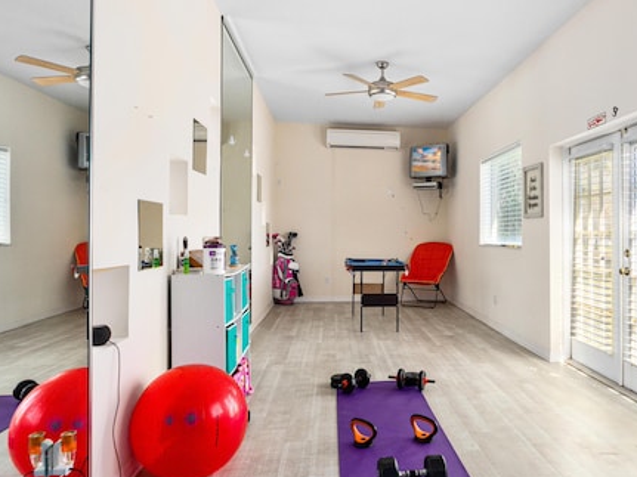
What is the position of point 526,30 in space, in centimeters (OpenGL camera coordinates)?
(191, 190, -343)

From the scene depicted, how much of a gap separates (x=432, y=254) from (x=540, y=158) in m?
2.96

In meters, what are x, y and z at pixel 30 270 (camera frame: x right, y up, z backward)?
(-0.96, -0.11, -1.42)

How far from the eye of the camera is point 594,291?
10.5 ft

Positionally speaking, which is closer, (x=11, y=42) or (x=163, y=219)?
(x=11, y=42)

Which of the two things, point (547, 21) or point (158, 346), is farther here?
point (547, 21)

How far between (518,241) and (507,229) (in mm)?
304

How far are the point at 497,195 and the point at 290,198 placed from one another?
3.37 m

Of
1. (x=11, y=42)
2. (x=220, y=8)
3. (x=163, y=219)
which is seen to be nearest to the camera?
(x=11, y=42)

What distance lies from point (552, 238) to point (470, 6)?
2160 mm

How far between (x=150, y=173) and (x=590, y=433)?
295 cm

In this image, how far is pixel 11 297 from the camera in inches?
53.8

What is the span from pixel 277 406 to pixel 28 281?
1.86 meters

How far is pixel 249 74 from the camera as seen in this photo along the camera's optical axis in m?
4.59

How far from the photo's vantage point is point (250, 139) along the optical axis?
4.75 metres

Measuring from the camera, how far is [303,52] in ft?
13.4

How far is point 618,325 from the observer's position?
2898mm

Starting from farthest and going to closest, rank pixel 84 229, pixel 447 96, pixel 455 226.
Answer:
pixel 455 226 > pixel 447 96 > pixel 84 229

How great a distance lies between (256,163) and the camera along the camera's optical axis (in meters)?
5.24

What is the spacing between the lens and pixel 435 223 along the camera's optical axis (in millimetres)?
6796

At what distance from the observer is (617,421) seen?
7.90 ft

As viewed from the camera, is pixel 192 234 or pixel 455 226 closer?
pixel 192 234

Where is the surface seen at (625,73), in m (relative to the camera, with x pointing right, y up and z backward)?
(2.16, 1.16, -2.59)
